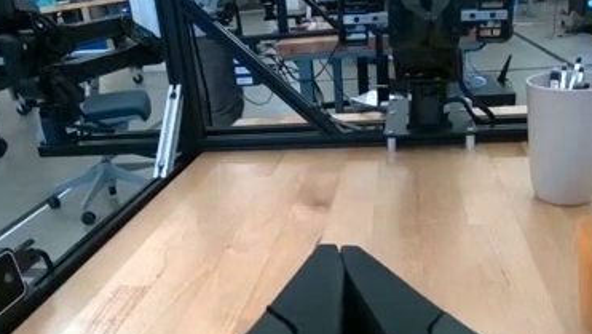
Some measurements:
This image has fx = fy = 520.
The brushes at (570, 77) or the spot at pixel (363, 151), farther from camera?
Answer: spot at pixel (363, 151)
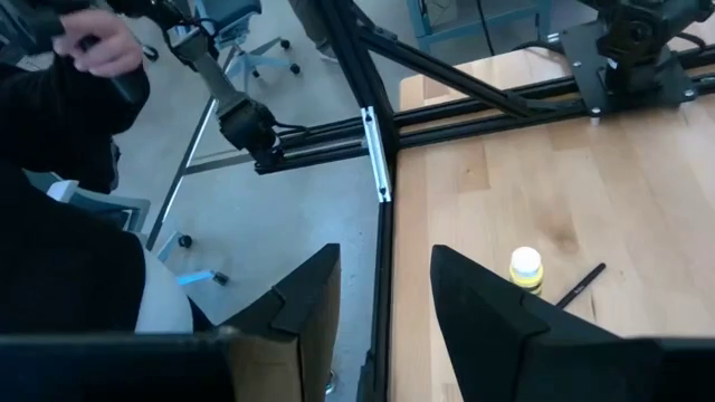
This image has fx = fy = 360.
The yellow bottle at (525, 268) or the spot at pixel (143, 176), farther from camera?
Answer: spot at pixel (143, 176)
